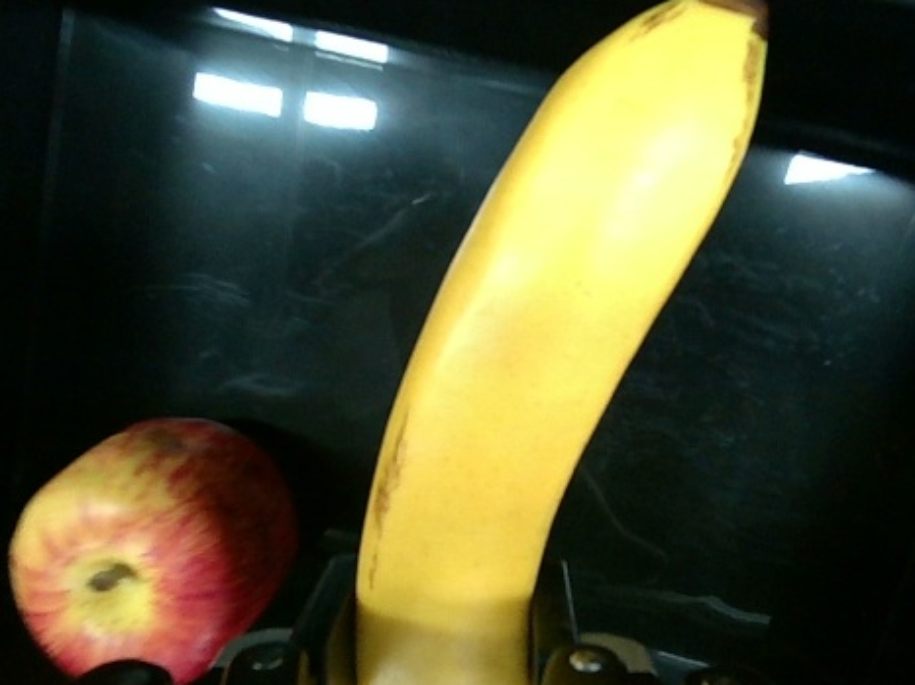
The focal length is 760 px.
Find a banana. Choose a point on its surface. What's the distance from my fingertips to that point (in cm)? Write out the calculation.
Where the fingertips would meet: at (445, 629), depth ≈ 16.4 cm
Banana: at (544, 371), depth ≈ 11.6 cm
Ahead = object depth − fingertip depth = 11.6 − 16.4 = -4.8 cm
Right of the fingertips ≈ 1.8 cm
Down from the fingertips ≈ -5.8 cm
Straight-line distance = √(ahead² + right² + down²) = √((-4.8)² + 1.8² + (-5.8)²) = 7.7 cm
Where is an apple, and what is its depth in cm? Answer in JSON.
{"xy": [154, 540], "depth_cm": 19.5}
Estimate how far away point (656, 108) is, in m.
0.108
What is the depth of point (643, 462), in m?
0.241
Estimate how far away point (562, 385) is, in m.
0.118
